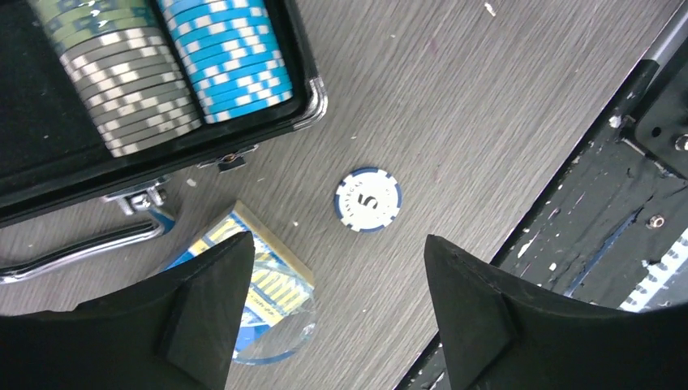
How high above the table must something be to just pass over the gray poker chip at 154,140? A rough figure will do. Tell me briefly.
Its top is 49 millimetres up.
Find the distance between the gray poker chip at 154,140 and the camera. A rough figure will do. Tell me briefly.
About 140 millimetres from the camera.
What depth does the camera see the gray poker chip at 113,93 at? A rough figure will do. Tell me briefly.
It's about 132 millimetres away.
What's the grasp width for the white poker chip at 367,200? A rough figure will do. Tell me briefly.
Somewhere near 39 millimetres.
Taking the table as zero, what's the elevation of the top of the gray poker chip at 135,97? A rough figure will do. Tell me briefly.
Its top is 49 millimetres up.
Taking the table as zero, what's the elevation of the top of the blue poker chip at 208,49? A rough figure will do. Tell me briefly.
Its top is 49 millimetres up.
